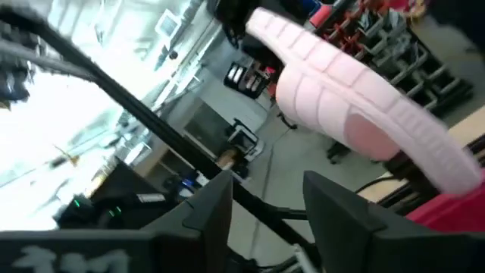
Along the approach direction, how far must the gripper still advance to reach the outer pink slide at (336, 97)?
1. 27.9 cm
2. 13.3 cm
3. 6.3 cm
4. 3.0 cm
3
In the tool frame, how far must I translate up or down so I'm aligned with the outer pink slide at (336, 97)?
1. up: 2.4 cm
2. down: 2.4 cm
1
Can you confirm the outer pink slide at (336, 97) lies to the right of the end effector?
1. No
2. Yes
2
